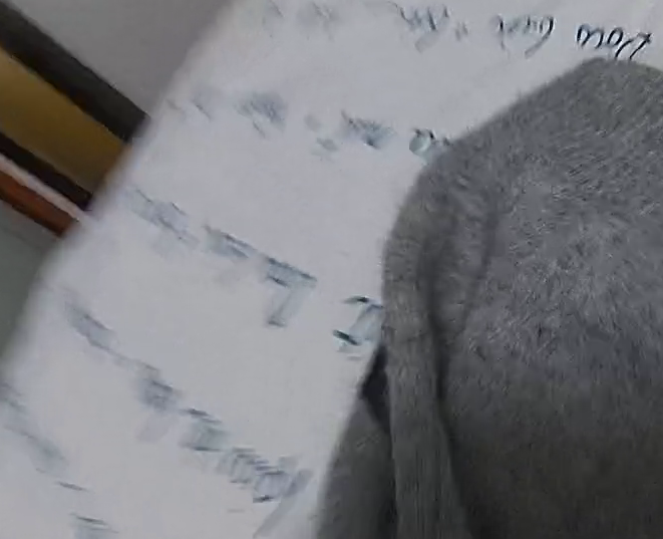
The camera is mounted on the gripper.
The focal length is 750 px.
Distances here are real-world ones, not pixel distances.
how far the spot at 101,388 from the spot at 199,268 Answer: Close to 7.7 centimeters.
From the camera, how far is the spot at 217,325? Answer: Around 31.2 centimeters.
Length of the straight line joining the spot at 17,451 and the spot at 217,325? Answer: Roughly 16.2 centimeters.
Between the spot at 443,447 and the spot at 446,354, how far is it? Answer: ~2.5 centimeters
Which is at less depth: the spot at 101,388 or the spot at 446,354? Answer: The spot at 446,354 is nearer.
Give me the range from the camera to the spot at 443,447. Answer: Around 18.7 centimeters.
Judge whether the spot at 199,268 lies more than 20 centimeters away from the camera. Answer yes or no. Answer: Yes
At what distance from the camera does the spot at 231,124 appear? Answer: 37.9 centimeters or so.
